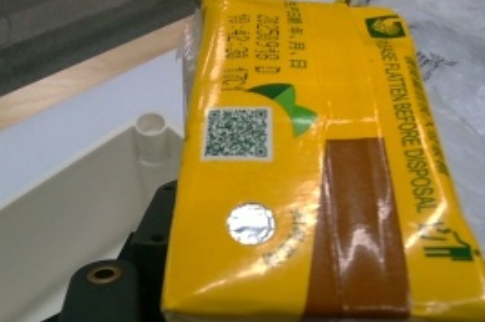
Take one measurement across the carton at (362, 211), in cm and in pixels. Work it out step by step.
Real size: about 4.9 cm
Edge pixels: (176, 194), (466, 221)
Size in pixels = sqrt((466 - 176)^2 + (221 - 194)^2) = 291 px
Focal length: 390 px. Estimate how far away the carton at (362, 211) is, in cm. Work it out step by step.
Distance from the camera = focal length * real size / size in pixels = 390 * 4.9 / 291 = 6.6 cm
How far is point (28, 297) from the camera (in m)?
0.230
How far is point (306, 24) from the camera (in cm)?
8.9
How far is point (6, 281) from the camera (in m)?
0.210
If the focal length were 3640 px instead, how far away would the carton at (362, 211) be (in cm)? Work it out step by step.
Distance from the camera = focal length * real size / size in pixels = 3640 * 4.9 / 291 = 61.3 cm
